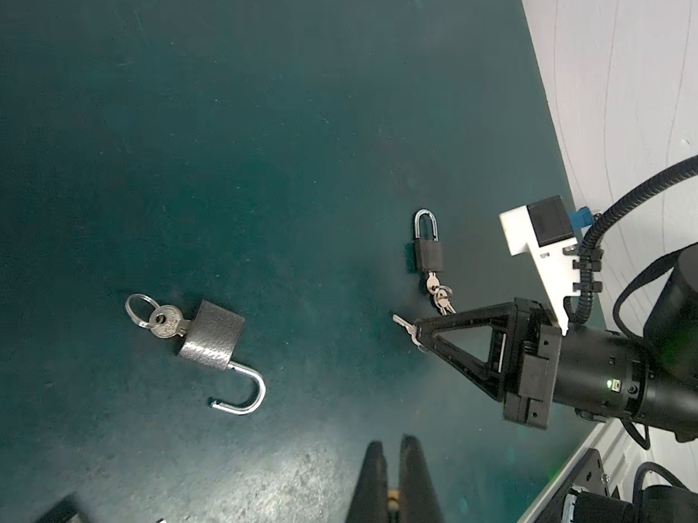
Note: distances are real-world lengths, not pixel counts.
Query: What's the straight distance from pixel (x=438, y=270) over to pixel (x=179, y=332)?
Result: 22.2 centimetres
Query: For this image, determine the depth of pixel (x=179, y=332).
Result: 22.3 centimetres
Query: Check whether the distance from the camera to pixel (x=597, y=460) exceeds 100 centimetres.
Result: no
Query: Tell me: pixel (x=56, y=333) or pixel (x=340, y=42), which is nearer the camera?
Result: pixel (x=56, y=333)
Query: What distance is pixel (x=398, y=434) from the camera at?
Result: 30.5 centimetres
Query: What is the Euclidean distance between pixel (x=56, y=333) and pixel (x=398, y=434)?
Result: 23.2 centimetres
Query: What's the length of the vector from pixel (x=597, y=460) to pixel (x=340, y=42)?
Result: 56.6 centimetres
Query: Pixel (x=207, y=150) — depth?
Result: 25.6 centimetres
